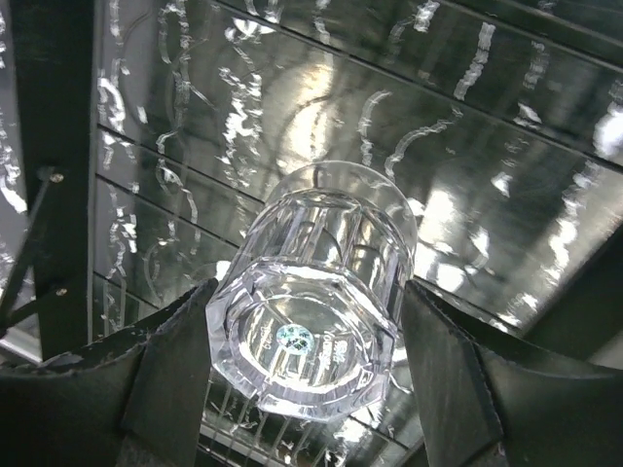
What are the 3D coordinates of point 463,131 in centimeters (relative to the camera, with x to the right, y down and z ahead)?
(7.4, -5.3, 19.0)

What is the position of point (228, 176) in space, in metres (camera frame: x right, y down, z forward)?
(-0.057, -0.040, 0.248)

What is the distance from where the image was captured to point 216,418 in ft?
0.283

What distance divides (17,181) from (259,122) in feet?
0.804

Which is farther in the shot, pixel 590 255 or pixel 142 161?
pixel 142 161

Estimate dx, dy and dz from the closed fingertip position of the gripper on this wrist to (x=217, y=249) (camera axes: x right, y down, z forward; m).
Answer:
(-0.069, -0.011, 0.128)

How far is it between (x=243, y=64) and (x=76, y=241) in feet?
0.565

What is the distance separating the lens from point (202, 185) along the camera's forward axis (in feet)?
0.846

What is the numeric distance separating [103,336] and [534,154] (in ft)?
1.300

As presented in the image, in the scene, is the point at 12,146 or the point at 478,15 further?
the point at 12,146

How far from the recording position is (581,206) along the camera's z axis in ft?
0.609

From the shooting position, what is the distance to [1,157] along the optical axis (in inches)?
12.45

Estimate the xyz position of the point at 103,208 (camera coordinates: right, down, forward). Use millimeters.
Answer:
(-168, -23, 300)

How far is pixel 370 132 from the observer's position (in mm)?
205

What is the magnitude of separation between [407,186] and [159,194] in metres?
0.175

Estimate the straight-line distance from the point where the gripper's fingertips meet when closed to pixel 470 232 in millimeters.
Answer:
109

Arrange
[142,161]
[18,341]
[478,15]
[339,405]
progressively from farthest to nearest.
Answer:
[18,341] > [142,161] > [478,15] > [339,405]

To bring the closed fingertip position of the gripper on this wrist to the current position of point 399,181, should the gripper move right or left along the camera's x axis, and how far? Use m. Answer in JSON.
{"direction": "right", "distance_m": 0.048}

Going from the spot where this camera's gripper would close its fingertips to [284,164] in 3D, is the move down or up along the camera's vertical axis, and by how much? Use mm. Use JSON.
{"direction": "up", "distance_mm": 63}

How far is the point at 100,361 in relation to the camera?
0.074 meters

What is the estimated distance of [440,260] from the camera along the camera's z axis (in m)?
0.222

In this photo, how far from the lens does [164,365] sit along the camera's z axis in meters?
0.070

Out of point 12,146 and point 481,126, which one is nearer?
point 481,126

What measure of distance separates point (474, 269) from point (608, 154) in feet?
0.276

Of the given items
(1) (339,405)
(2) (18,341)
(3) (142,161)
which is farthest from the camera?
(2) (18,341)

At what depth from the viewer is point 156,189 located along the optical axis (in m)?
0.274
